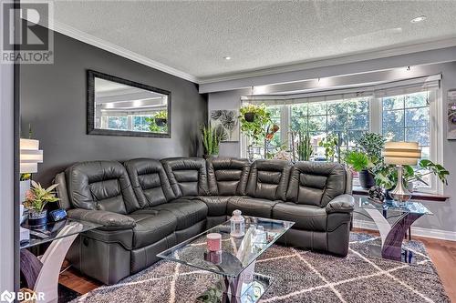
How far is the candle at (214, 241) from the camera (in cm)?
200.0
